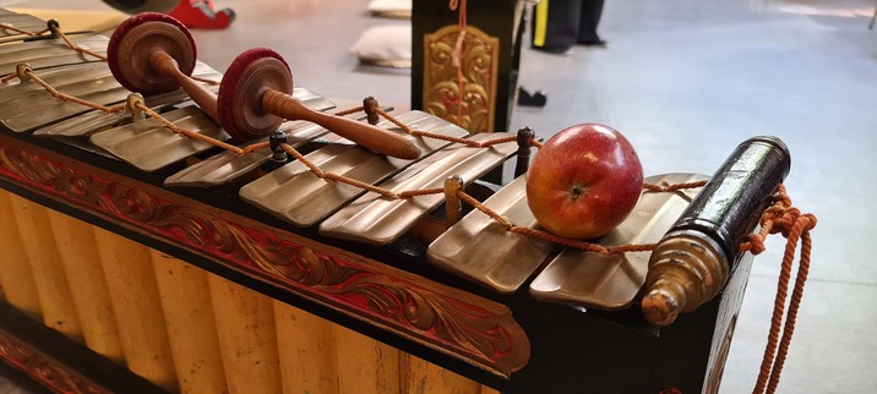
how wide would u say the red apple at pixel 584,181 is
Close to 7.7 centimeters.

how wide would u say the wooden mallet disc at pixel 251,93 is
Close to 7.5 centimeters.

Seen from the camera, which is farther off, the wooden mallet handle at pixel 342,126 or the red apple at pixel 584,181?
I think the wooden mallet handle.

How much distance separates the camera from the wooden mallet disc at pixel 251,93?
That's 83.0 centimeters.

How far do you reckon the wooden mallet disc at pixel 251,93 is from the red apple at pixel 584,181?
Best guess: 30.0 centimeters.

